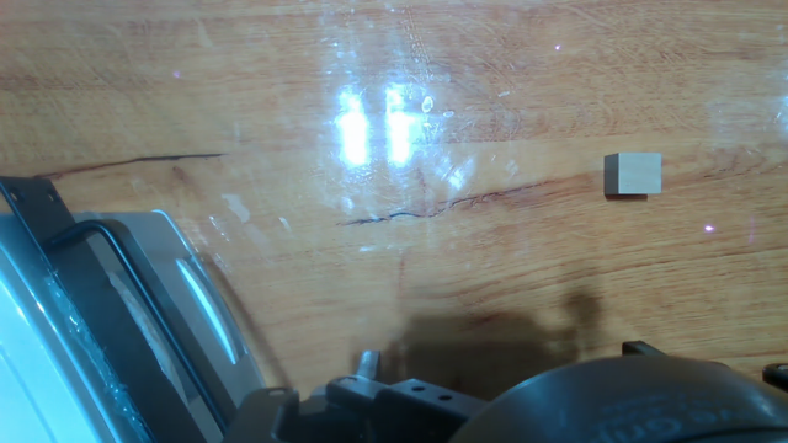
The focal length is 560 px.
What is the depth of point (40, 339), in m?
0.231
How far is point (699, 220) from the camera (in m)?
0.426
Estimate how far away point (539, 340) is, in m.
0.430
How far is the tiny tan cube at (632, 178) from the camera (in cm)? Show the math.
Actual span ≈ 2.9 cm
Edges: (632, 153), (632, 193)
Span in the image = 193 − 153 = 40 px
Depth = focal length × actual span / span in the image = 560 × 2.9 / 40 = 40.6 cm
